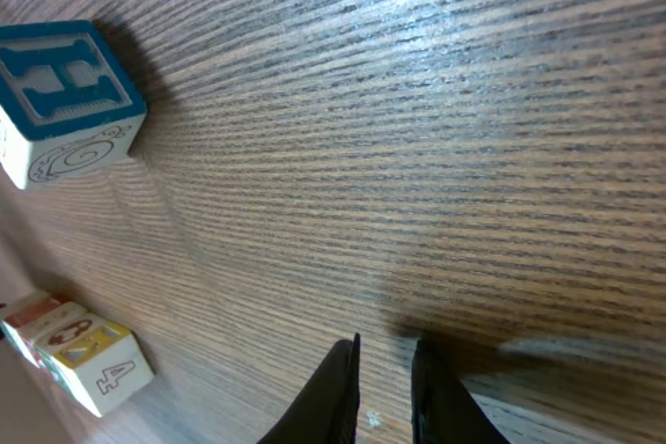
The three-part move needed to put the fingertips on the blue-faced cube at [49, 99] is 81 mm to the left, 49 mm up and 32 mm forward.
